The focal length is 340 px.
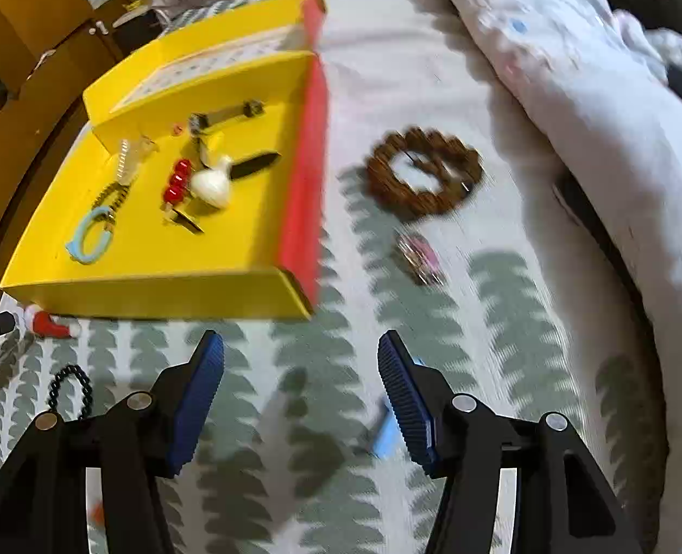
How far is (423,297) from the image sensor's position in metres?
0.20

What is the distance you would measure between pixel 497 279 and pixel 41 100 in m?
1.32

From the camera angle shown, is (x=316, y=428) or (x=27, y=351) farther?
(x=27, y=351)

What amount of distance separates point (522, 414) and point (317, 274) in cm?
15.2

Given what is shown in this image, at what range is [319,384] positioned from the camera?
187mm

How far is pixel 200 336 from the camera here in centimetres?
20.8

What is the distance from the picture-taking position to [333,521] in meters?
0.15

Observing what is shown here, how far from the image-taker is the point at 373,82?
31.3 cm

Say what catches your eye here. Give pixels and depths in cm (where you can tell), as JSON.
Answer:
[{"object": "blue clip", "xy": [386, 442], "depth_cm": 15.7}, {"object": "yellow box", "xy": [152, 292], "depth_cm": 18.2}, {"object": "rumpled duvet", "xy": [577, 45]}, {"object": "brown wooden bead bracelet", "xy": [423, 170]}, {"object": "small pink clip", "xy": [420, 251], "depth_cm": 20.9}]

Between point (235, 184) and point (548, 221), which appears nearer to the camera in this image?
point (548, 221)

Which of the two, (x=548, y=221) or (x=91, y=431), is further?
(x=548, y=221)

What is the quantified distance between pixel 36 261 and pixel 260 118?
30.5 centimetres

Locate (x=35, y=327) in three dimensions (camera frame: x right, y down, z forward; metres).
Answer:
(-0.283, 0.055, 0.217)

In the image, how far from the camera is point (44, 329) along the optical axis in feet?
0.72

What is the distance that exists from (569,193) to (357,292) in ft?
0.64

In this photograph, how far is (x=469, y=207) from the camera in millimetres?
230

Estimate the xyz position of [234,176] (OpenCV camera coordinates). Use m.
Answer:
(-0.089, -0.084, 0.263)

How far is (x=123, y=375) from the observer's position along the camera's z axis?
0.22 metres
